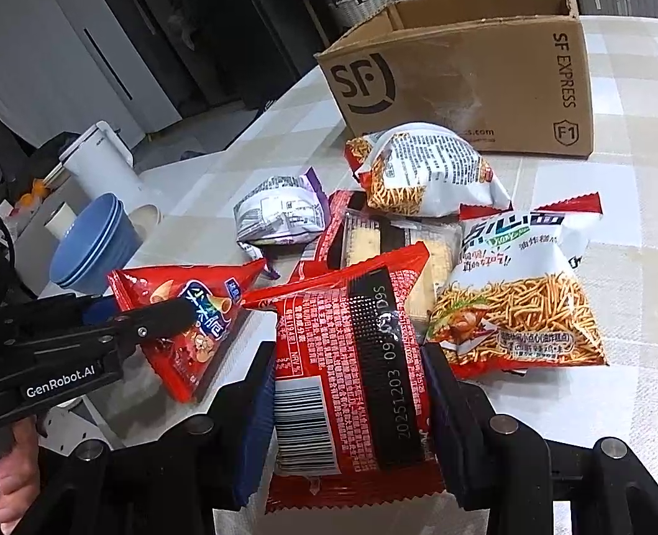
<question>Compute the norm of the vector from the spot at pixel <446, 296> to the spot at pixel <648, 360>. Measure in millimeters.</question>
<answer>Roughly 101 mm</answer>
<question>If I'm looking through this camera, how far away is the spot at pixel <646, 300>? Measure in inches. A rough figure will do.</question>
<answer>Roughly 5 in</answer>
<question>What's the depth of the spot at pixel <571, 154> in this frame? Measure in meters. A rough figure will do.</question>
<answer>Roughly 0.21 m</answer>
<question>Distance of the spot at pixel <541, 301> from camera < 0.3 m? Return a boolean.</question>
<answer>True</answer>
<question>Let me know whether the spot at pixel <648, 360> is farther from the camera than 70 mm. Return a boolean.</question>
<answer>True</answer>
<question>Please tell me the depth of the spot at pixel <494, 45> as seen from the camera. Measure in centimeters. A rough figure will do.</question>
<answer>Roughly 18 cm</answer>
